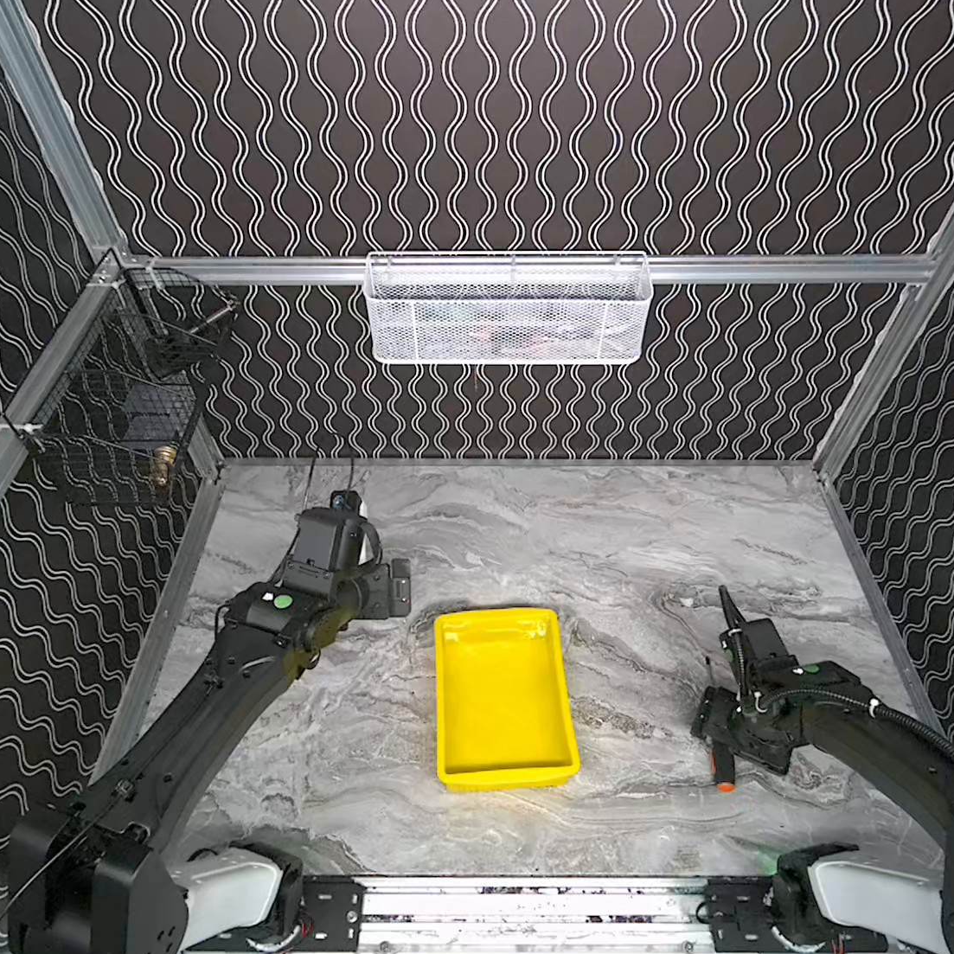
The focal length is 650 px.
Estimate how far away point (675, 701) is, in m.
0.935
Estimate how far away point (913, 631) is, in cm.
102.2
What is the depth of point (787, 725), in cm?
64.3
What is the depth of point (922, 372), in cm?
100.5
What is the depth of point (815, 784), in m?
0.856
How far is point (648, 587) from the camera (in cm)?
105.6
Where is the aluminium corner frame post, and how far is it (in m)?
(886, 367), 1.067 m
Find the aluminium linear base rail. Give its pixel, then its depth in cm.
(401, 920), 76.9 cm
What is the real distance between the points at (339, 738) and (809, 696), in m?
0.601
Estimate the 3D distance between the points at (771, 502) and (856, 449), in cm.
18.9
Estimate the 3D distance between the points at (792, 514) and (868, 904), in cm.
71.1
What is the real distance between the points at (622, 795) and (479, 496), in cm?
55.9
